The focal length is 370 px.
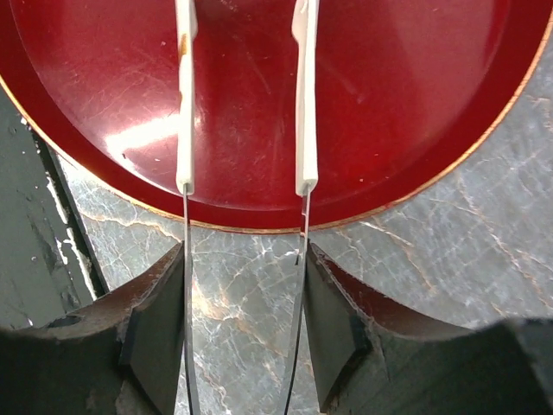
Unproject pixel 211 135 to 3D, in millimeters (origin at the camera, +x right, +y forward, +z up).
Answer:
(-36, 205, 40)

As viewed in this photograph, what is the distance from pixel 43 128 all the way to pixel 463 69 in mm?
225

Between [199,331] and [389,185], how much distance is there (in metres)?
0.134

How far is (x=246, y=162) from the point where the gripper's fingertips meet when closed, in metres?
0.072

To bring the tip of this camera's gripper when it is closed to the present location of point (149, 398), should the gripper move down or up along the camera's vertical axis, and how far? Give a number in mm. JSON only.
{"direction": "down", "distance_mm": 26}

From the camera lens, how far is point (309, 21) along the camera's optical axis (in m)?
0.166

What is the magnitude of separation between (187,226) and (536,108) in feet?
0.693

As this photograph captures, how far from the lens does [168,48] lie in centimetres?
20.1

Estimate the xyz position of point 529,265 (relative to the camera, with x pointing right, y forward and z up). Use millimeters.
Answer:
(149, 230, -35)

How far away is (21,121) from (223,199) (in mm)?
119

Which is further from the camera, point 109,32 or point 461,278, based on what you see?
point 461,278

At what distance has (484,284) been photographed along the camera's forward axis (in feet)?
0.745

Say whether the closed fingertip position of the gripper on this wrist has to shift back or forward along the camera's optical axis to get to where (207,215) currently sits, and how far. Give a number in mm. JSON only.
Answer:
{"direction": "forward", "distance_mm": 47}

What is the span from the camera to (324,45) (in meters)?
0.210

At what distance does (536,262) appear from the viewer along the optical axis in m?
0.230

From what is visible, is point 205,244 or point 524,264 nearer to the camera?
point 205,244

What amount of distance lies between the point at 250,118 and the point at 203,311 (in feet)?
0.367

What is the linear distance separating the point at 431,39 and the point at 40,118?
213mm

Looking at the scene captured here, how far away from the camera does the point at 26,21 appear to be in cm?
19.1

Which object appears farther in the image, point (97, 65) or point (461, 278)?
point (461, 278)

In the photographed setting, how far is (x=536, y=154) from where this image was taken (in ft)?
0.748

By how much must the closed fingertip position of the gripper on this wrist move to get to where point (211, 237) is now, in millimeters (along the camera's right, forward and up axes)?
(-25, 60, 0)

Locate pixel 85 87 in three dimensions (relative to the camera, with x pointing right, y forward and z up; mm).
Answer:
(-104, 196, 65)

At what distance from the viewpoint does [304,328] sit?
21.6 cm

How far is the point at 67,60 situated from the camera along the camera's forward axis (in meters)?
0.194
